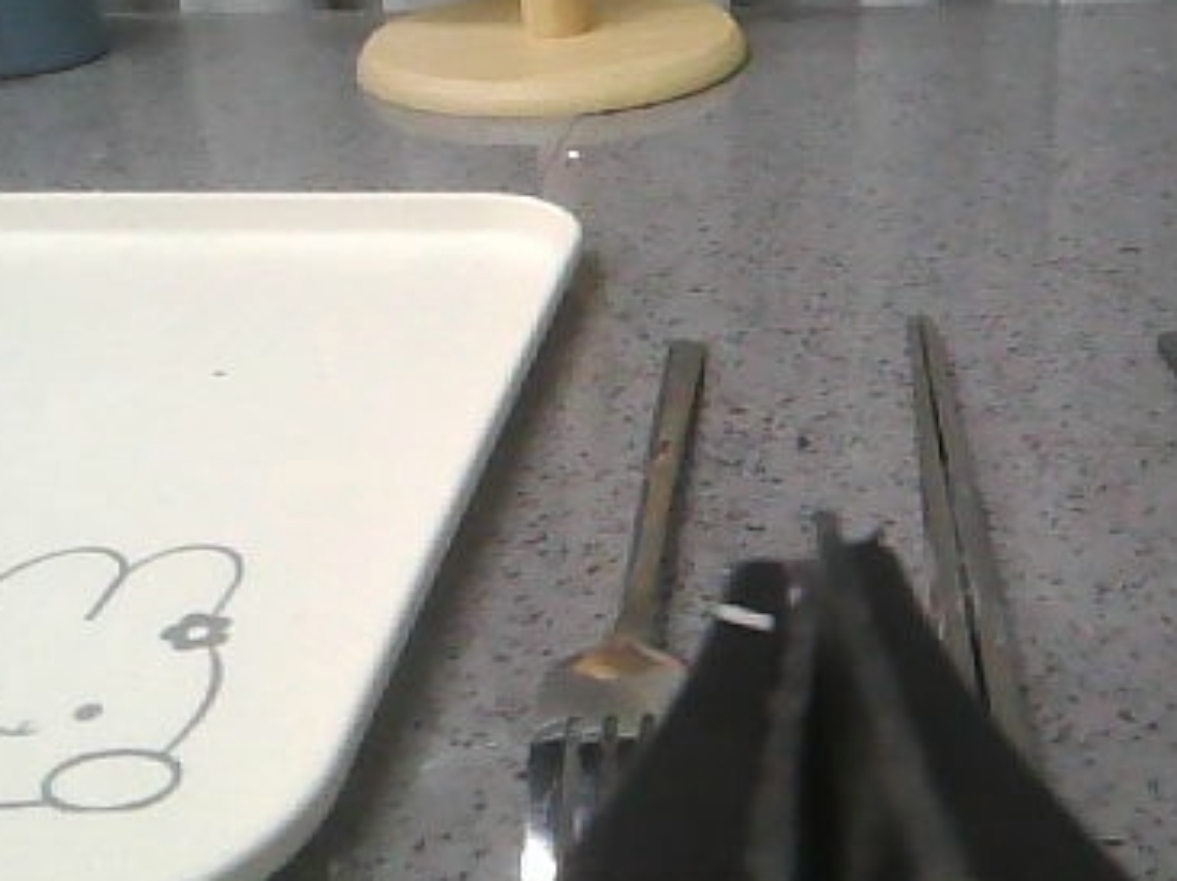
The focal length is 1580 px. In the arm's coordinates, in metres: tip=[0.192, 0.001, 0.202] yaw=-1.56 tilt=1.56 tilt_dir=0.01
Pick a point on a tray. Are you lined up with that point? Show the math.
Tray: pixel (255, 477)
Going straight down, the gripper lands: below the image
Error right in the image ≈ -0.123 m
Error up in the image ≈ 0.192 m
Image right, in the arm's axes = (cos(yaw), sin(yaw)) = (cos(-1.56), sin(-1.56)) = (0.011, -1.000)
Image up, in the arm's axes = (-sin(yaw), cos(yaw)) = (1.000, 0.011)
Move = error right × image right + error up × image up = -0.123 × (0.011, -1.000) + 0.192 × (1.000, 0.011) = (0.191, 0.125) m
New position = tip + move = (0.192, 0.001) + (0.191, 0.125) = (0.383, 0.126) m
Length of the move = √(0.191² + 0.125²) = 0.228 m
Lined up (within 0.02 m)? 0.228 ≥ 0.02, so no
